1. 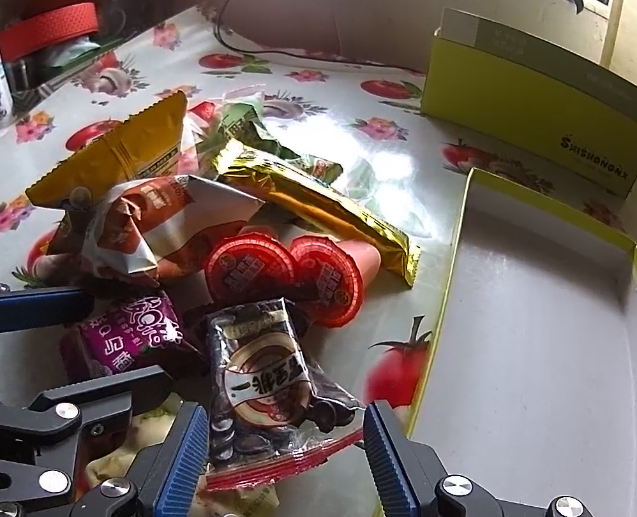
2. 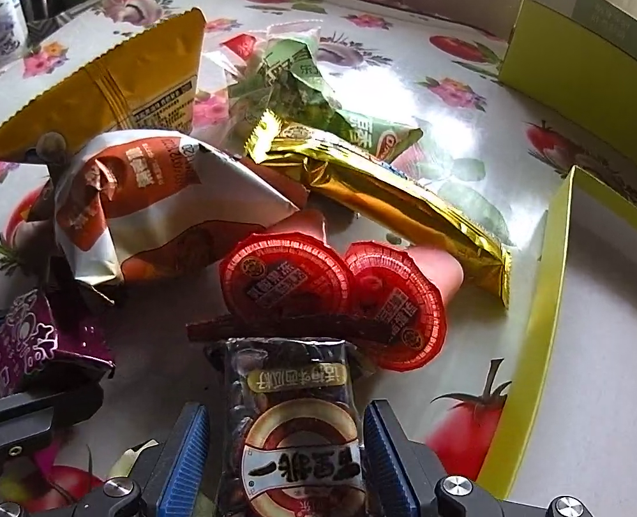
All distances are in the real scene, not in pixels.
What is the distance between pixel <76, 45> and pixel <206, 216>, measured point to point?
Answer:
Approximately 13.9 inches.
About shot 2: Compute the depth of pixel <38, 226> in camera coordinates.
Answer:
Approximately 6.9 inches.
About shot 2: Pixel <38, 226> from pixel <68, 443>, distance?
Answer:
Approximately 4.9 inches.
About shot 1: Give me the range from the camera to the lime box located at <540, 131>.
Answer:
Approximately 14.6 inches.
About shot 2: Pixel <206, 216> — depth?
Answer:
Approximately 5.6 inches.
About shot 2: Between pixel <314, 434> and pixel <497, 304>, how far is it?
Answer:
Approximately 4.4 inches.
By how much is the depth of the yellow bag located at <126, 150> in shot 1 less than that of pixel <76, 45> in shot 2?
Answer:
4.8 inches.
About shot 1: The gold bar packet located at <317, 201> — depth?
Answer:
Approximately 8.5 inches.
